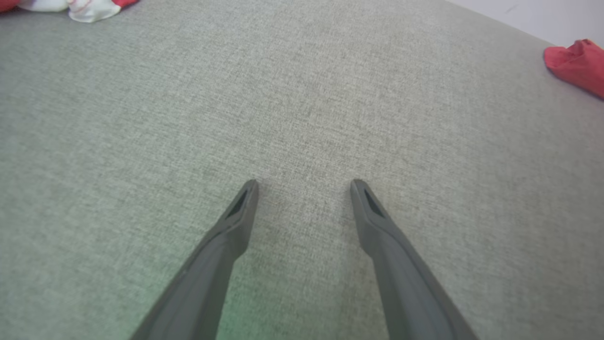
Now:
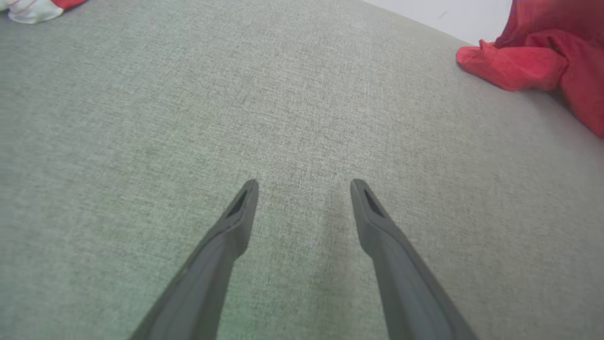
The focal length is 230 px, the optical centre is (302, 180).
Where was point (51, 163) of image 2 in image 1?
[103, 179]
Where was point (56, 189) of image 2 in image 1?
[107, 209]
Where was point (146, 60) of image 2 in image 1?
[204, 63]
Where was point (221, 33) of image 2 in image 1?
[282, 32]
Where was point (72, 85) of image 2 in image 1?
[127, 91]
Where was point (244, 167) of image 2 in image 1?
[311, 194]
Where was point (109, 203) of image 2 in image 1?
[163, 230]
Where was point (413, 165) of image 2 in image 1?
[510, 199]
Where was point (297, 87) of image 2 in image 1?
[369, 96]
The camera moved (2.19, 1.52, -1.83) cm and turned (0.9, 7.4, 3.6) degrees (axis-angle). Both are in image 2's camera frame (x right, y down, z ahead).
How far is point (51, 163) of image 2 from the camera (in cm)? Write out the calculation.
Same point in image 1: (103, 179)
Lens distortion: too large to triangulate
Estimated depth ~ 10.4 cm
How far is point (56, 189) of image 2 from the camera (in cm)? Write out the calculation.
Same point in image 1: (107, 209)
Lens distortion: too large to triangulate
Estimated depth ~ 10.1 cm
